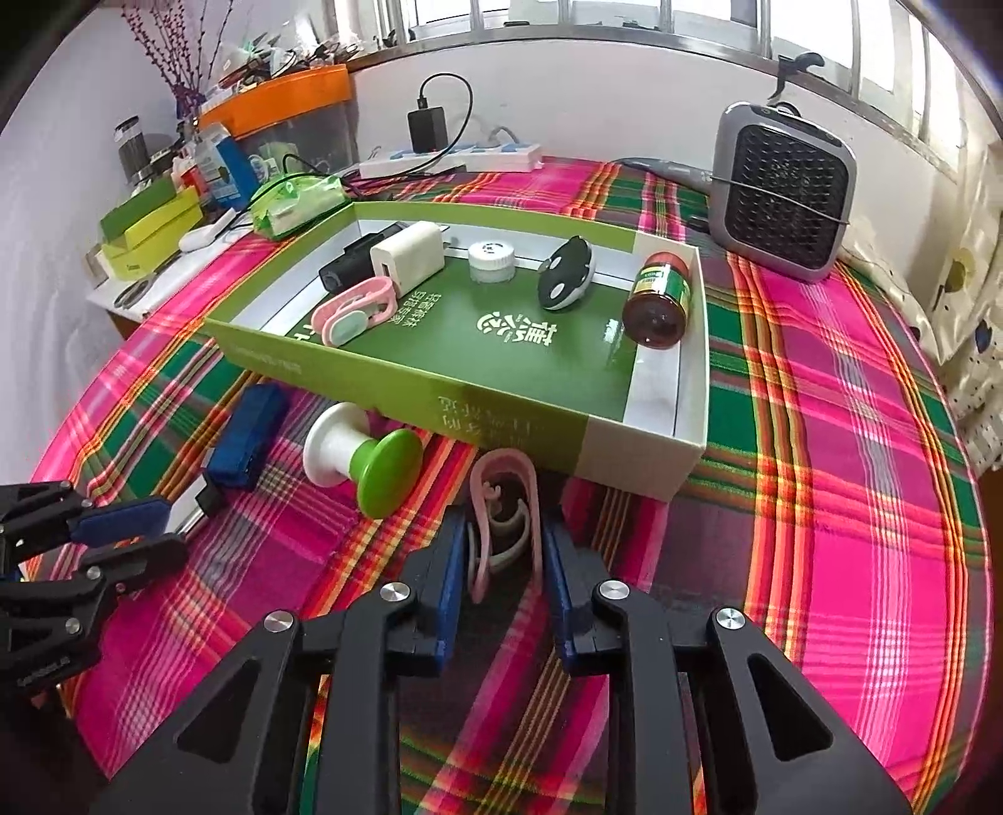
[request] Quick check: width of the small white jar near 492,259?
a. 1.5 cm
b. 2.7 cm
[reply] b
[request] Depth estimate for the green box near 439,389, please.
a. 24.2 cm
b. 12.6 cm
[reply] b
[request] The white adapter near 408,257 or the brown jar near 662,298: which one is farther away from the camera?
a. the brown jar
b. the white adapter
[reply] b
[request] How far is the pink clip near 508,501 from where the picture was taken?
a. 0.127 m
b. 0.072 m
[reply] a
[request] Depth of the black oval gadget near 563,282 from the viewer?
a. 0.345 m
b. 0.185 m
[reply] b
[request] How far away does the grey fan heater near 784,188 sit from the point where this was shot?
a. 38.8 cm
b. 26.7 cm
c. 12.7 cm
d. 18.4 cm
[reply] d
